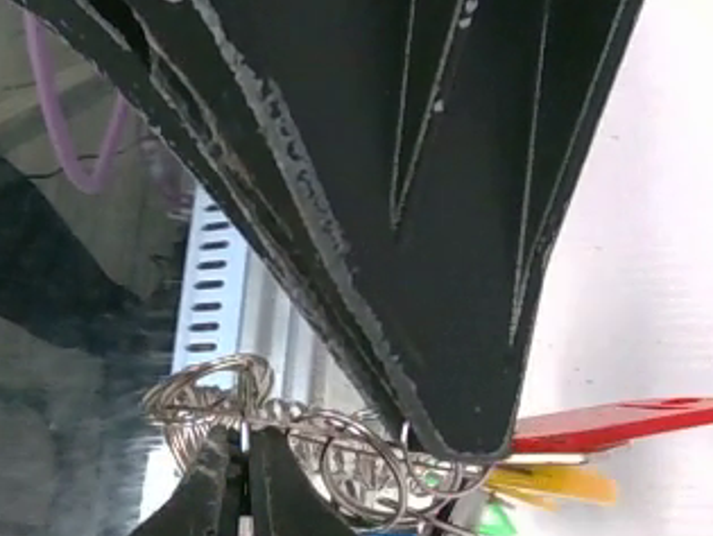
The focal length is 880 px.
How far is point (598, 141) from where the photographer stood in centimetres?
40.7

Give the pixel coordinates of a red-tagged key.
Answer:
(619, 415)

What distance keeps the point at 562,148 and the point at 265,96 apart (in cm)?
4.4

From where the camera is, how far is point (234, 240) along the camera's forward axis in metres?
0.463

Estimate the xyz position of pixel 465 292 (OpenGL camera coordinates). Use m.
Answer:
(0.014, -0.003, -0.120)

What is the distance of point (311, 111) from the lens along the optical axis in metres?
0.106

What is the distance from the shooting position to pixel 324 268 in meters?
0.111

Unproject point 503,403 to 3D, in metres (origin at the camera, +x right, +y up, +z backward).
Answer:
(0.020, -0.019, -0.125)

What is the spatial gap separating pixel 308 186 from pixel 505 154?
0.104ft

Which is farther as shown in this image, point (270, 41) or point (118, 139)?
point (118, 139)

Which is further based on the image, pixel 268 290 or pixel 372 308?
pixel 268 290

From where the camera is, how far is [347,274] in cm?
11.0

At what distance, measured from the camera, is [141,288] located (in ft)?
1.561

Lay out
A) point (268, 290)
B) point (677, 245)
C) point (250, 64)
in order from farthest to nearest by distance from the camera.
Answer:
point (268, 290), point (677, 245), point (250, 64)

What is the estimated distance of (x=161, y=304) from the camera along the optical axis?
0.468 m

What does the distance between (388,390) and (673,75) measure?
0.328 metres

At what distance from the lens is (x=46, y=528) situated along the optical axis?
17.66 inches

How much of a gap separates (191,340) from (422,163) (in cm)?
35.7
